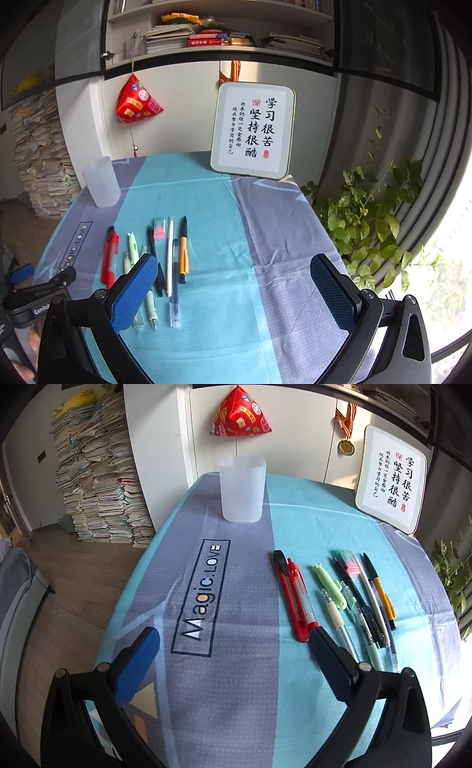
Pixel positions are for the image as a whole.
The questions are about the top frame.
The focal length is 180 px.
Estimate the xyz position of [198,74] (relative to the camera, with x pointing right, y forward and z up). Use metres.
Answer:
(-0.136, 0.560, 0.486)

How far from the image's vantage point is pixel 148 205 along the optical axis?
349mm

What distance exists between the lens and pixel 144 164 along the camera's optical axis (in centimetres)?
49.0

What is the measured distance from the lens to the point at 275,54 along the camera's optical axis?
539mm

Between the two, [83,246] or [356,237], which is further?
[356,237]

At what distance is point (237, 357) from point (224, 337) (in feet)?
0.099

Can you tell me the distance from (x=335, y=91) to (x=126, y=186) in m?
0.893

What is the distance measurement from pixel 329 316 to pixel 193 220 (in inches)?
10.69

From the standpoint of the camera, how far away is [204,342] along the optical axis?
0.163 meters

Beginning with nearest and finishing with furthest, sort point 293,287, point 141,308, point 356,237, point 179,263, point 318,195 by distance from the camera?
point 141,308, point 293,287, point 179,263, point 356,237, point 318,195

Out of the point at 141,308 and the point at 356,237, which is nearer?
the point at 141,308

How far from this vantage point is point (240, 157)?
0.433m

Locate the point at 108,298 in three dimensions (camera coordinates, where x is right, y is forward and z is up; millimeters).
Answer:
(-56, 58, -43)

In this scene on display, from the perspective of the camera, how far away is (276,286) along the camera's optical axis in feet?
0.729

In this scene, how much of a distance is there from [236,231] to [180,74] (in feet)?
2.062

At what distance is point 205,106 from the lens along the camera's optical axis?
0.647 metres

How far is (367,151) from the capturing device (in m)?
0.591

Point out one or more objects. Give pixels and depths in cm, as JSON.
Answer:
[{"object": "leafy plant", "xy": [371, 219], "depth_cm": 47.5}, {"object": "orange-barrelled pen", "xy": [184, 251], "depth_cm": 25.9}, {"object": "red pen", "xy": [108, 256], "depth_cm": 23.7}, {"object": "framed calligraphy sign", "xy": [254, 130], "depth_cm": 41.2}, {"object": "frosted plastic cup", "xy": [101, 182], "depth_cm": 30.2}]
